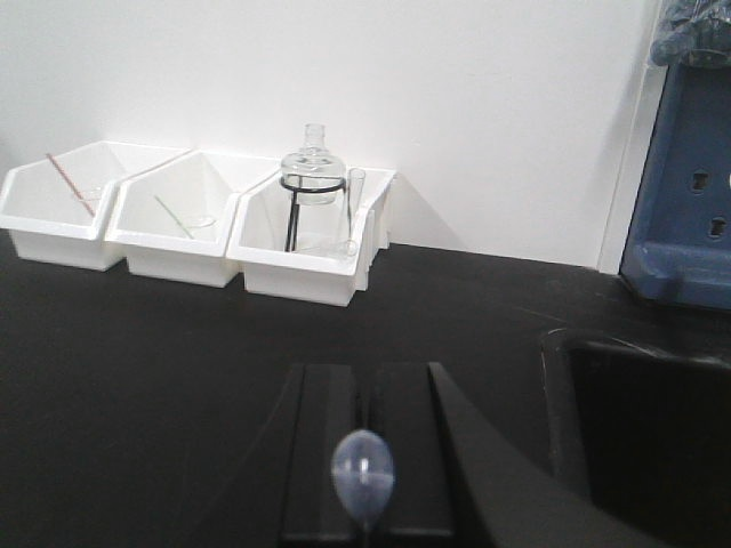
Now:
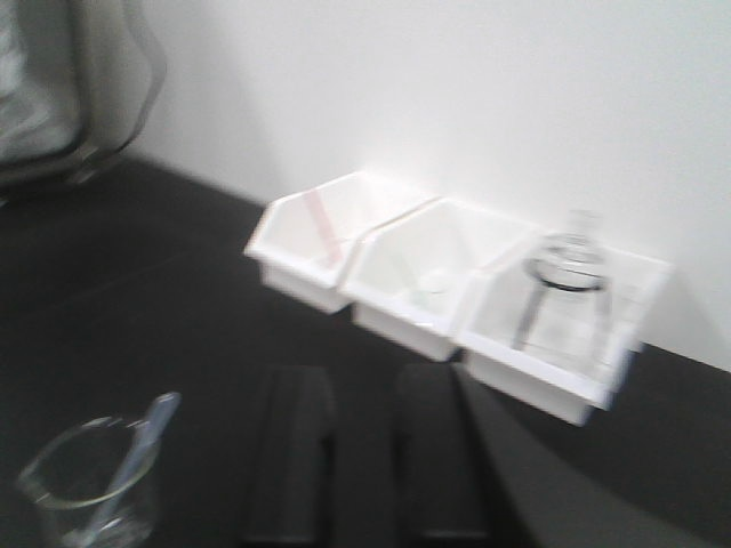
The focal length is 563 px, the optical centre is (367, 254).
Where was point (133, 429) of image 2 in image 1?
out of view
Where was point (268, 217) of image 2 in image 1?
[5, 189]
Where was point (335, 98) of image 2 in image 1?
[60, 64]
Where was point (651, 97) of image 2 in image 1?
[351, 27]
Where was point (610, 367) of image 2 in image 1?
[359, 244]
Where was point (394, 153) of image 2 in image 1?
[138, 112]
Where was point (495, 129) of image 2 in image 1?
[230, 74]
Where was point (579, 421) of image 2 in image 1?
[346, 301]
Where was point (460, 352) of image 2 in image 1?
[239, 274]
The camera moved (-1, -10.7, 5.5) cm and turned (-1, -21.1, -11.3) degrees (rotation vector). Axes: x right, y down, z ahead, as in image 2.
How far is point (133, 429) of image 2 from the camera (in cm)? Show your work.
Match in image 1: out of view, so can't triangulate
Depth ≈ 41.9 cm
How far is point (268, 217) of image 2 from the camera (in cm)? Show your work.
Match in image 1: (5, 189)
Lens distortion: small
Corrected for the turn = (5, 189) rotated by (1, 21.1, 11.3) degrees = (266, 147)
Parallax in y = 147 − 217 = -70 px
Pixels from centre = 147 − 254 = -107 px
Depth = (focal length × move down − pixels from centre × move ahead) / parallax = (563 × (-10.7) − (-107) × 5.5) / (-70) = (-6024.1 − (-588.5)) / (-70) = -5435.6 / (-70) = 77.7 cm
